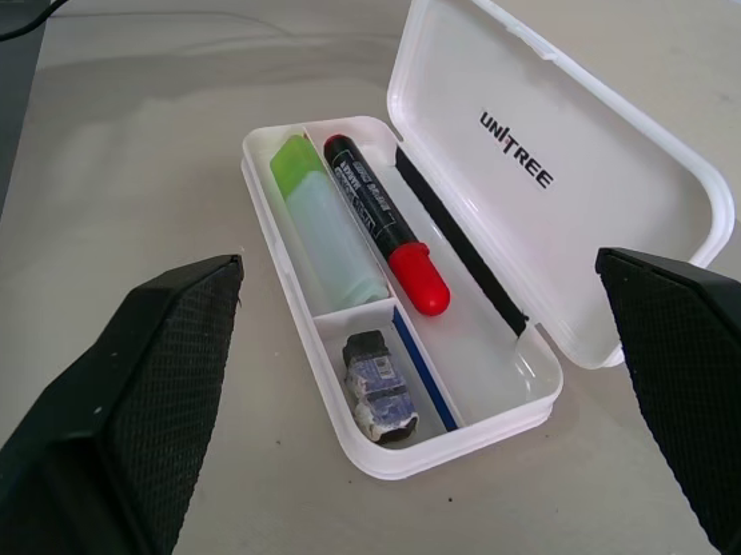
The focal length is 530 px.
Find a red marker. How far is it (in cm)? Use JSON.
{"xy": [406, 255], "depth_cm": 23.2}
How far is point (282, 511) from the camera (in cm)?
16.8
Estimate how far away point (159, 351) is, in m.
0.066
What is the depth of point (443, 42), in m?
0.263
